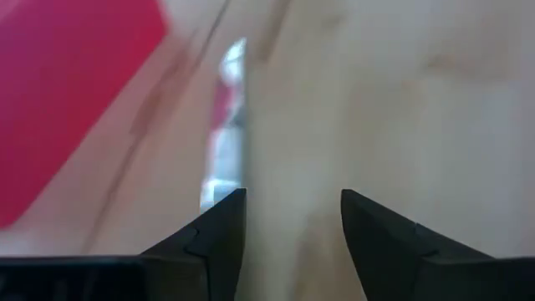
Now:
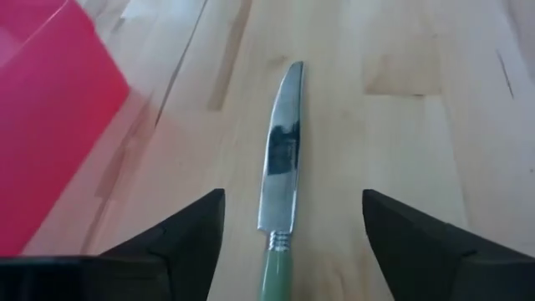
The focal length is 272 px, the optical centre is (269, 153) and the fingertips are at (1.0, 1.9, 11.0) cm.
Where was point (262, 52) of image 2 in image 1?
[316, 6]
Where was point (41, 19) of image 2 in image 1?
out of view
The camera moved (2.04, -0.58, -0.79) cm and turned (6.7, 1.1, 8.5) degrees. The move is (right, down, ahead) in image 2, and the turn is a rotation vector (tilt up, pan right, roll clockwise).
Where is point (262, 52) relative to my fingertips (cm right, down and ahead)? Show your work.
Same point in image 1: (316, 6)
Lens distortion: small
Corrected for the turn = (316, 6) rotated by (-6.7, -1.1, -8.5) degrees = (290, 40)
Disparity in x = 290 - 262 = 28 px
Pixels from centre = 290 - 269 = 21 px
Depth = (focal length * move right - pixels from centre * move ahead) / disparity = (272 * 2.04 - 21 * (-0.79)) / 28 = (554.88 - (-16.59)) / 28 = 571.47 / 28 = 20.4 cm
Right of the camera = (x - centre x) * depth / focal length = (262 - 269) * 20.4 / 272 = -0.5 cm
Down from the camera = (y - centre y) * depth / focal length = (52 - 153) * 20.4 / 272 = -7.6 cm
From the fingertips = (right, down, depth) - fingertips = (-0.5, -7.6, 20.4) - (1.0, 1.9, 11.0) = (-1.5, -9.5, 9.4) cm
Would the fingertips close on that exact spot? no
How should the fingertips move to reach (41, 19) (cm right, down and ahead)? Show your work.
Same point in image 1: out of view, so can't triangulate
Depth ≈ 18.0 cm
Right of the camera ≈ -15.3 cm
Down from the camera ≈ -8.9 cm
From the fingertips = (right, down, depth) - fingertips = (-15.3, -8.9, 18.0) - (1.0, 1.9, 11.0) = (-16.3, -10.8, 7.0) cm
Would the fingertips close on that exact spot? no
